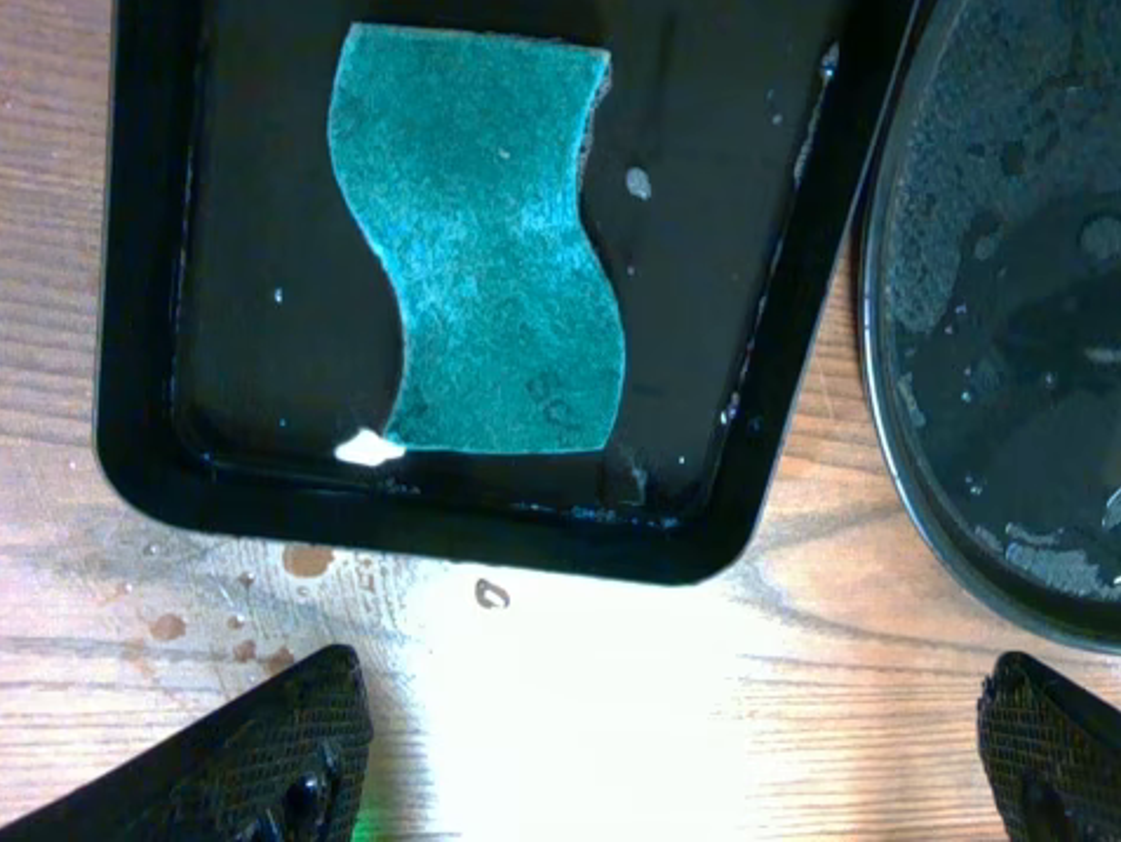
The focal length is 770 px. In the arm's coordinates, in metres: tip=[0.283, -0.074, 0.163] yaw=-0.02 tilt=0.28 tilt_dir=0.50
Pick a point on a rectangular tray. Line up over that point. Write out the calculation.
Rectangular tray: pixel (250, 311)
Spot straight below the gripper: (544, 363)
Gap right in the image ≈ -0.086 m
Gap up in the image ≈ 0.020 m
Image right, in the arm's axes = (cos(yaw), sin(yaw)) = (cos(-0.02), sin(-0.02)) = (1.000, -0.020)
Image up, in the arm's axes = (-sin(yaw), cos(yaw)) = (0.020, 1.000)
Move = gap right * image right + gap up * image up = -0.086 * (1.000, -0.020) + 0.020 * (0.020, 1.000) = (-0.086, 0.022) m
Target = tip + move = (0.283, -0.074) + (-0.086, 0.022) = (0.197, -0.052) m
Distance to move = sqrt((-0.086)^2 + 0.022^2) = 0.089 m
Already lined up (within 0.02 m)? 0.089 >= 0.02, so no
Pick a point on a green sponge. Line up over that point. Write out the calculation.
Green sponge: pixel (459, 104)
Spot straight below the gripper: (544, 363)
Gap right in the image ≈ -0.023 m
Gap up in the image ≈ 0.079 m
Image right, in the arm's axes = (cos(yaw), sin(yaw)) = (cos(-0.02), sin(-0.02)) = (1.000, -0.020)
Image up, in the arm's axes = (-sin(yaw), cos(yaw)) = (0.020, 1.000)
Move = gap right * image right + gap up * image up = -0.023 * (1.000, -0.020) + 0.079 * (0.020, 1.000) = (-0.021, 0.079) m
Target = tip + move = (0.283, -0.074) + (-0.021, 0.079) = (0.262, 0.005) m
Distance to move = sqrt((-0.021)^2 + 0.079^2) = 0.082 m
Already lined up (within 0.02 m)? 0.082 >= 0.02, so no
